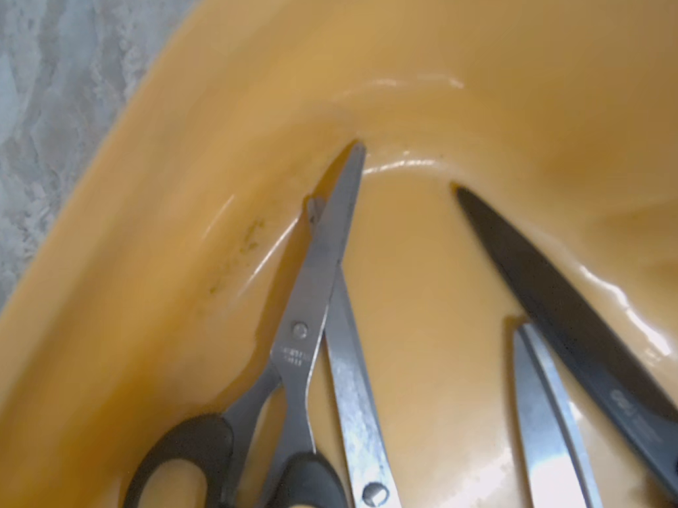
is the spot at (570,129) further away than 5 cm from cam Answer: Yes
what depth is the small metal-bladed scissors at (304,337) at Answer: 10.7 cm
need distance the spot at (410,393) to the small metal-bladed scissors at (304,337) Answer: 3.2 cm
How far away from the viewer does the spot at (443,232) sit? Answer: 11.8 cm
Depth reading at the spot at (603,243)? Answer: 12.0 cm
So how far away from us is the spot at (417,187) in this picture? Answer: 11.6 cm
Under 8 cm from the camera, the spot at (585,89)? Answer: No
